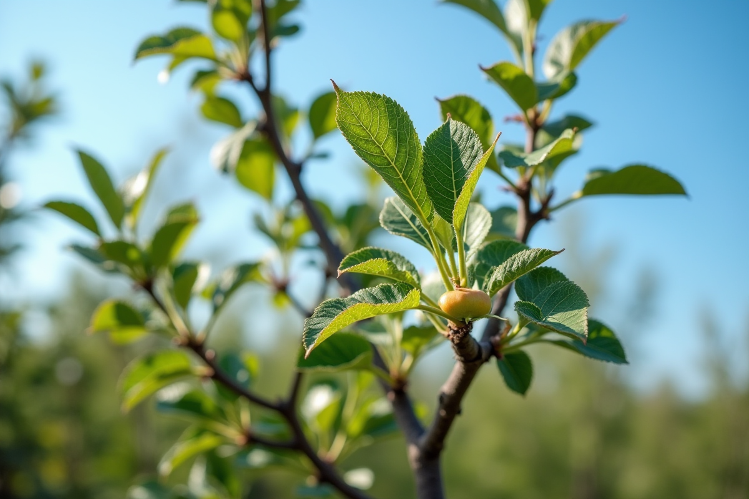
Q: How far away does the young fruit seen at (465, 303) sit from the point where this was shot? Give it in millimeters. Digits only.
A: 258
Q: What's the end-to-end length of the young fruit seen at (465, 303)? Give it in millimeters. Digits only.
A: 19
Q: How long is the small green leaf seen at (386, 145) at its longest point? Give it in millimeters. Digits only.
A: 62
